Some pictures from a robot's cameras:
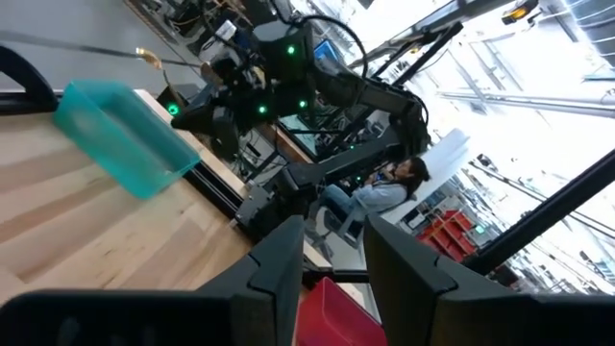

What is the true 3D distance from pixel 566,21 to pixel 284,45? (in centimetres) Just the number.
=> 334
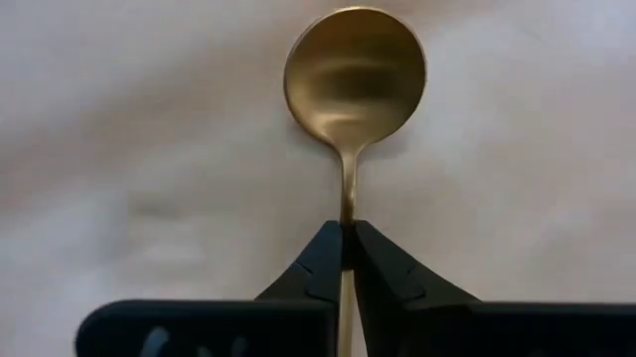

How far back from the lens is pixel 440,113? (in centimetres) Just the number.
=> 10
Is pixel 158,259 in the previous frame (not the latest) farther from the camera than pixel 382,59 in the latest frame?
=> yes
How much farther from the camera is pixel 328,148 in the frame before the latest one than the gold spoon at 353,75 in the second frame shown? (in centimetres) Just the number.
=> 180
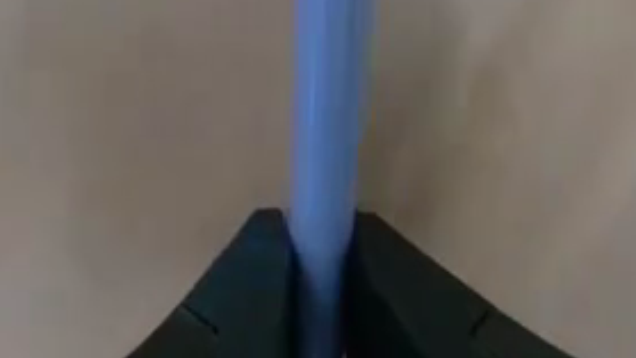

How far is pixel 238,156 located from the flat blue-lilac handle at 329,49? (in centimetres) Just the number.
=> 2
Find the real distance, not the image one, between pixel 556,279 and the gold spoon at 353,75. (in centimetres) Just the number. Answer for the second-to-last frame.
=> 11
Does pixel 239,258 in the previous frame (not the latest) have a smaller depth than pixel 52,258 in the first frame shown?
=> yes
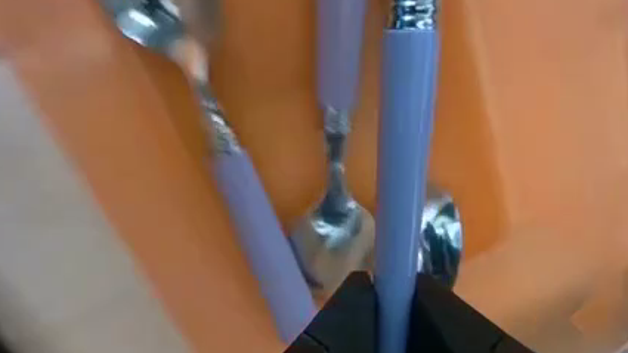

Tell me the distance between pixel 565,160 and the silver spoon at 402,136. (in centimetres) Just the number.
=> 15
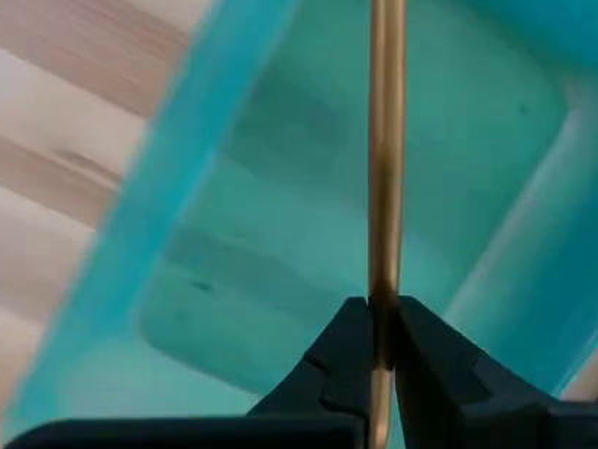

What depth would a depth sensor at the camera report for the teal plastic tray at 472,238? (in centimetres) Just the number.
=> 18
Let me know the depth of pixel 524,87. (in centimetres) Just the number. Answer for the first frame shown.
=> 369
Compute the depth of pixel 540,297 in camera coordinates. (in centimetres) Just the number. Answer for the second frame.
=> 12
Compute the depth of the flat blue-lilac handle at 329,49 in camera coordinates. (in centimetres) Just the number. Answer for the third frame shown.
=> 7
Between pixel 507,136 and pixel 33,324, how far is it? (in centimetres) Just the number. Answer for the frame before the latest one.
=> 20
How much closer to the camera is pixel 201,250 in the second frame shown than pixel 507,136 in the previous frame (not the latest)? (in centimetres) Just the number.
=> 9
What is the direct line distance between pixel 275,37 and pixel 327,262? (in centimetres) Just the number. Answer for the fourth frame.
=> 8
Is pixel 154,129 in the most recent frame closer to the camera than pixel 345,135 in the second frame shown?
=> no
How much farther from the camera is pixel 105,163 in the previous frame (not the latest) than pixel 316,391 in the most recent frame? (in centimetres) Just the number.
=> 11
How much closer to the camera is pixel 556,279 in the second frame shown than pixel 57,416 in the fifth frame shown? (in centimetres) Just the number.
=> 7
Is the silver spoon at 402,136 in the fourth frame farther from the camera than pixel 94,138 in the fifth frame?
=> no
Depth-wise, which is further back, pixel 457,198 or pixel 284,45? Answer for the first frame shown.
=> pixel 457,198
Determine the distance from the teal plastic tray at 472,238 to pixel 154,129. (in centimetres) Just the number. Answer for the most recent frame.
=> 13
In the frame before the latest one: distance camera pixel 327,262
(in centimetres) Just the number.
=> 18
